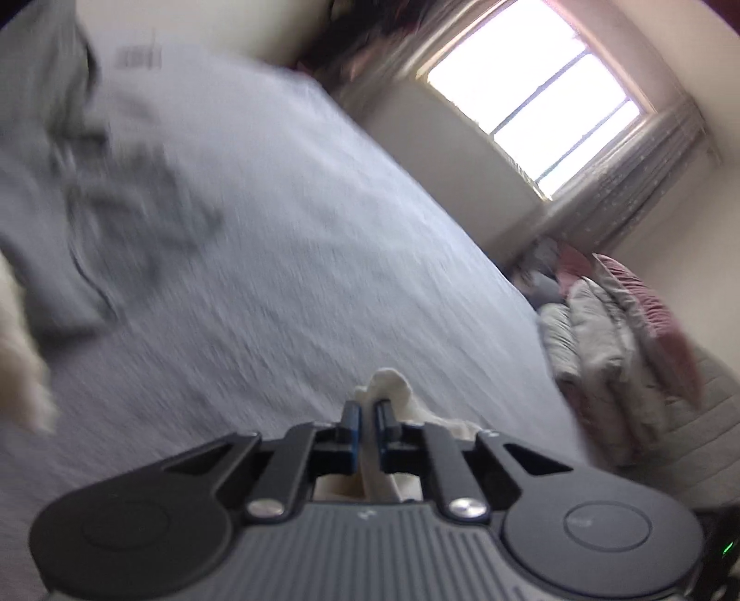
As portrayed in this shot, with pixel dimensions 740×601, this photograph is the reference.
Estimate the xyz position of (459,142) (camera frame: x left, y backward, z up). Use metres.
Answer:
(-0.655, -2.129, 1.299)

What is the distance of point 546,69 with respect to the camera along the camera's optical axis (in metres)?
1.762

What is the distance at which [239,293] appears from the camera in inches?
10.22

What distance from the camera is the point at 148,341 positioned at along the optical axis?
17.5cm

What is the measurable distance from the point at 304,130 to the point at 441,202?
1.812m

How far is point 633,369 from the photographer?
0.764 metres

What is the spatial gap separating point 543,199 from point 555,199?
0.325 feet

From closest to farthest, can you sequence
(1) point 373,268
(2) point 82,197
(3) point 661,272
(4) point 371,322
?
(2) point 82,197 → (4) point 371,322 → (1) point 373,268 → (3) point 661,272

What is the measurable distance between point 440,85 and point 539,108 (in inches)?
30.19

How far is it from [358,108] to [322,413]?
7.845 feet

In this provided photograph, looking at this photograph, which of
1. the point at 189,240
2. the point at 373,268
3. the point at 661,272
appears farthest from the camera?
the point at 661,272

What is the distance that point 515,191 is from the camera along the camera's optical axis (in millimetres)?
2192

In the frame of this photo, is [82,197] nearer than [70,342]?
No

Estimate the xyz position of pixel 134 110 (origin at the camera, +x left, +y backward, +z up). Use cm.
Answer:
(29.0, -29.4, 27.0)

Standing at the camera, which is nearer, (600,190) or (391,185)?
(391,185)

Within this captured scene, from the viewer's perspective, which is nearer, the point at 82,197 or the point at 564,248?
the point at 82,197

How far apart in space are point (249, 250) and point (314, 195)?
0.241m

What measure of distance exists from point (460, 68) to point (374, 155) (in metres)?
1.615

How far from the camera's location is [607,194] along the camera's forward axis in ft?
6.197

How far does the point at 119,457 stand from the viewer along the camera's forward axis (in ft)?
0.410

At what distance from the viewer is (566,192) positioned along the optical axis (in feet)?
6.677

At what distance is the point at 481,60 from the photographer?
1.878 meters

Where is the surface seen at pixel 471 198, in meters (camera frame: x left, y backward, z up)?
(-0.760, -2.294, 0.925)
